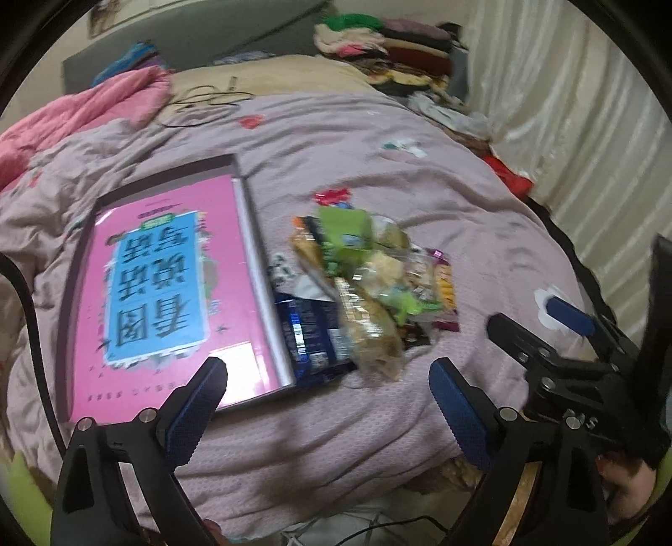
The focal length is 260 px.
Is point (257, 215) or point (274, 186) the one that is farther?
point (274, 186)

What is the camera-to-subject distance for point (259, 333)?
0.203m

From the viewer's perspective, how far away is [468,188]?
1.083 ft

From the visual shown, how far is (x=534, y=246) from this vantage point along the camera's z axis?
30.2 centimetres

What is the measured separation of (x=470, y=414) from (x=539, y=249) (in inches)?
14.67

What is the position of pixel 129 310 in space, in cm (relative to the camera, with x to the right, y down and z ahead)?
(-19.4, 2.2, 19.5)

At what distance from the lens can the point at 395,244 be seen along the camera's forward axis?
0.237m

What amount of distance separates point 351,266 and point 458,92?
189.2cm

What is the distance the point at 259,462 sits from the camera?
15.0 centimetres

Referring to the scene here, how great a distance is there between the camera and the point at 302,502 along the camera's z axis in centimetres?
14.8

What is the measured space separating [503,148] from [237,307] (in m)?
1.597

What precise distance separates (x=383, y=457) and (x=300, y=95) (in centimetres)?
75.9

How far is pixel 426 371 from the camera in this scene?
0.637ft

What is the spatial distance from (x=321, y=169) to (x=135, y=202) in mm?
268

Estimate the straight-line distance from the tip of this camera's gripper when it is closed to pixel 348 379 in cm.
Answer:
7.6

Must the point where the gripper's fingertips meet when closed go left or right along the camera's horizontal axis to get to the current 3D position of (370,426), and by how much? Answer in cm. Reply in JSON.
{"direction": "right", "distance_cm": 3.0}

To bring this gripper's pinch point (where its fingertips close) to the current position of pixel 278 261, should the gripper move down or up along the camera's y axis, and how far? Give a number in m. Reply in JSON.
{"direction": "up", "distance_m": 0.059}

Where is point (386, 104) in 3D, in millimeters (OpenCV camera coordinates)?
(153, -499, 568)

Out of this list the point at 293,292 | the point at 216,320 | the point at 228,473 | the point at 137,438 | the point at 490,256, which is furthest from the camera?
the point at 490,256

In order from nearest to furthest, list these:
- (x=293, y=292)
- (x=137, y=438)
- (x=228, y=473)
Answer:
(x=137, y=438)
(x=228, y=473)
(x=293, y=292)

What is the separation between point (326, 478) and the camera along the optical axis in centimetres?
15.5

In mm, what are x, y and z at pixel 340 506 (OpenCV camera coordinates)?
(9, 182, 158)

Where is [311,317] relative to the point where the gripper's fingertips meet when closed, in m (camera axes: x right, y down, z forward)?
(-0.014, -0.013, 0.058)

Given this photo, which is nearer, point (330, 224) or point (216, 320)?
point (330, 224)

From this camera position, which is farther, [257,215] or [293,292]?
[257,215]

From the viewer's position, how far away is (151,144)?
1.159 feet

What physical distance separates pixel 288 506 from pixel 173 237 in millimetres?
285
